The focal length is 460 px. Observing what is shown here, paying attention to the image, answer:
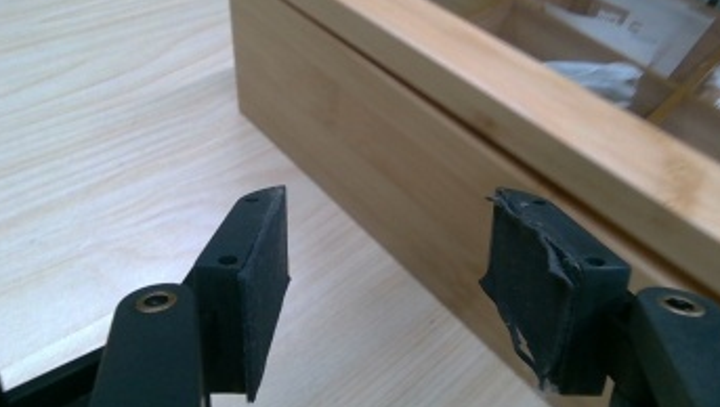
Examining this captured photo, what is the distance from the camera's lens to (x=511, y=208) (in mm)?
93

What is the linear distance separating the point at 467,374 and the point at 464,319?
0.02 m

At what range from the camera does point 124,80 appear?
0.23 meters

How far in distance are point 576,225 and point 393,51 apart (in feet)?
0.26

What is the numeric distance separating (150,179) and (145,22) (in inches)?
4.95

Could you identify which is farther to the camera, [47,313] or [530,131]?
[47,313]

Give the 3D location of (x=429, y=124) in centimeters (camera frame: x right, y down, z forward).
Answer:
(2.2, -2.5, 14.3)

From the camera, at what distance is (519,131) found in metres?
0.12

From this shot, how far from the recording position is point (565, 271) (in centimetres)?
7.6

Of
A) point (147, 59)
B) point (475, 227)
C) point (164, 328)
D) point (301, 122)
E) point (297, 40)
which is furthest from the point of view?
point (147, 59)

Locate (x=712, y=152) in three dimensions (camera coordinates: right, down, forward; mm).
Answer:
(120, -18, 156)

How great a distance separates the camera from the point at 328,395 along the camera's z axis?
152mm

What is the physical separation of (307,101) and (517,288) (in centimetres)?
12.2

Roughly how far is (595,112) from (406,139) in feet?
0.19

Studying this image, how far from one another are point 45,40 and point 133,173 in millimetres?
115

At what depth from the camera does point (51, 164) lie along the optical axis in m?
0.19

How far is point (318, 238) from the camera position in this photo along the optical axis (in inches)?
7.46

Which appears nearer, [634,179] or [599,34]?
[634,179]

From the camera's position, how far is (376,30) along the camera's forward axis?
13.7 centimetres

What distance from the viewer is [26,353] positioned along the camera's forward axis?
147mm

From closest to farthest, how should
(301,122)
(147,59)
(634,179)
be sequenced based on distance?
(634,179)
(301,122)
(147,59)

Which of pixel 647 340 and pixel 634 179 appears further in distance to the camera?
pixel 634 179

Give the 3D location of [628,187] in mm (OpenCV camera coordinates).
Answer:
(61, -4, 104)
